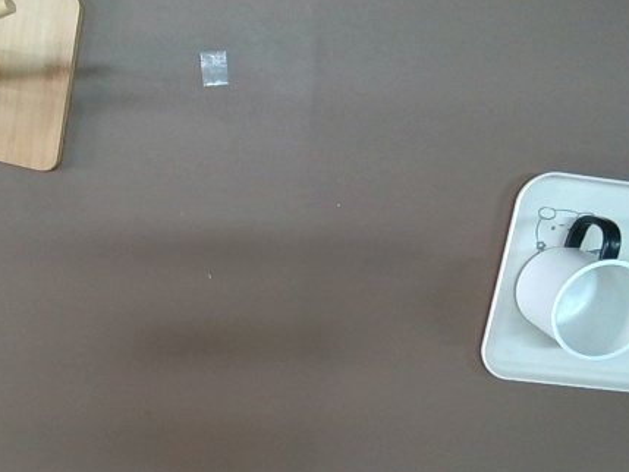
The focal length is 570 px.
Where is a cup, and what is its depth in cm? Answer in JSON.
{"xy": [591, 301], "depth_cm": 59.1}
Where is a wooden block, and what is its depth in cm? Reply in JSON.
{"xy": [10, 118], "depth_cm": 52.5}
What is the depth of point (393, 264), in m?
0.577
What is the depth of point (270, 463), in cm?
63.2
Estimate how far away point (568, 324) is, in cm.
59.5
